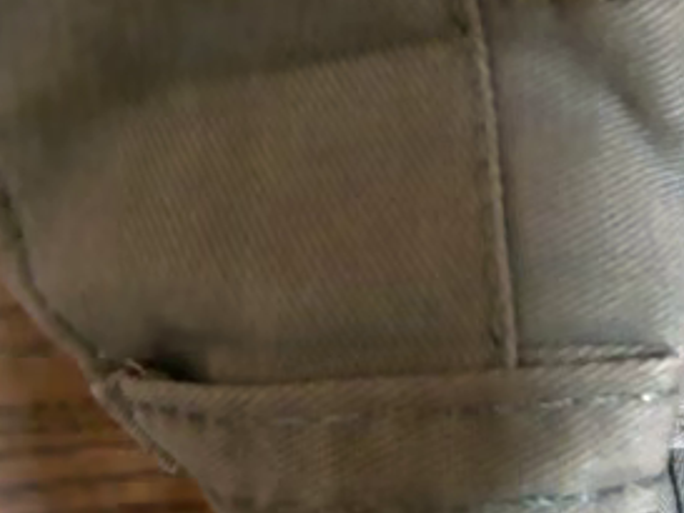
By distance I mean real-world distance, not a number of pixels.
point-to-point distance the point at (x=474, y=31)–the point at (x=404, y=356)	3 cm
the point at (x=474, y=31) depth (from camera)	7 cm
depth at the point at (x=404, y=356)	7 cm
the point at (x=492, y=86) depth value	7 cm
dist the point at (x=595, y=324) to the point at (x=492, y=86)	2 cm
